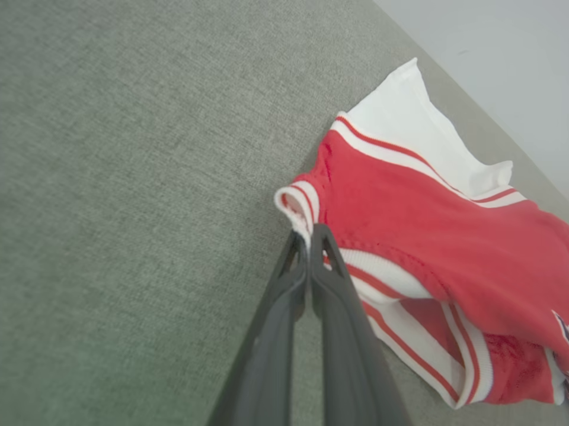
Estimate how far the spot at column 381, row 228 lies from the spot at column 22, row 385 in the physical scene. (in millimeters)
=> 152 mm.
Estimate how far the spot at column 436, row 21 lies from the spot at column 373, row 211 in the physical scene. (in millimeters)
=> 513 mm.
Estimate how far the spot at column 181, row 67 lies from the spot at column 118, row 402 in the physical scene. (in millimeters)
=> 142 mm.
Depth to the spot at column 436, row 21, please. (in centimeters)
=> 48.1 cm.
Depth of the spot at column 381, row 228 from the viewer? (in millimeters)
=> 147 mm.
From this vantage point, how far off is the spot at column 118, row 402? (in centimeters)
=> 9.7 cm.
